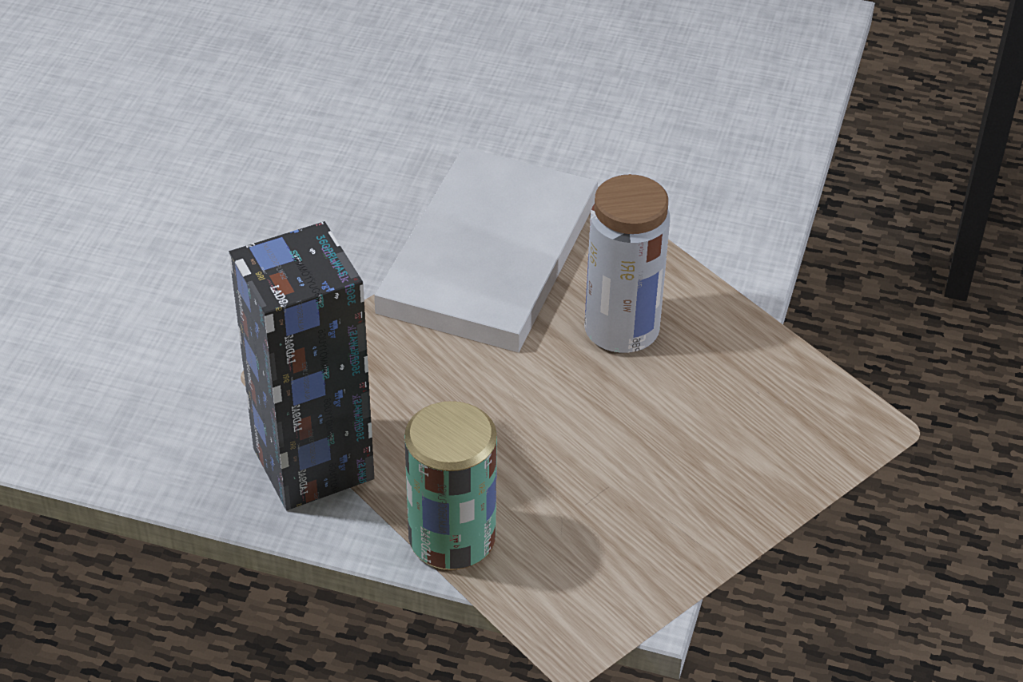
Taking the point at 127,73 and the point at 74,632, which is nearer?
the point at 127,73

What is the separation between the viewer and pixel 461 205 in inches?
67.06

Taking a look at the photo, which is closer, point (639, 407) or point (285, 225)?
point (639, 407)

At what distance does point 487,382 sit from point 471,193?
0.684ft

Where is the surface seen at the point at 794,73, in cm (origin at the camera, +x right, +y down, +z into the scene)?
(27.4, -25.9, 187.9)

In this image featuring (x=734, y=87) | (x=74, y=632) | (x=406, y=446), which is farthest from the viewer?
(x=74, y=632)

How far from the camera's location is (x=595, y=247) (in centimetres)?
154.3

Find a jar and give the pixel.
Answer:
(626,263)

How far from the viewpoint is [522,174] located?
1.733 m

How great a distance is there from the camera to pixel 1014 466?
2.753 meters

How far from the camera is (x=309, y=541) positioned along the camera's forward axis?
1471mm

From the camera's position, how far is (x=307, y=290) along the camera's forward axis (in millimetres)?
1353

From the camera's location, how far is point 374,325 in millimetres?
1631

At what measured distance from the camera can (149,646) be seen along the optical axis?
2.519 m

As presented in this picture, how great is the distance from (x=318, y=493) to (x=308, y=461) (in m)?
0.042

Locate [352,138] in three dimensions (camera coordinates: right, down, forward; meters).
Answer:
(-0.148, -0.188, 1.802)

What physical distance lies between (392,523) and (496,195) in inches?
14.24

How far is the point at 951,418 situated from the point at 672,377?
4.349ft
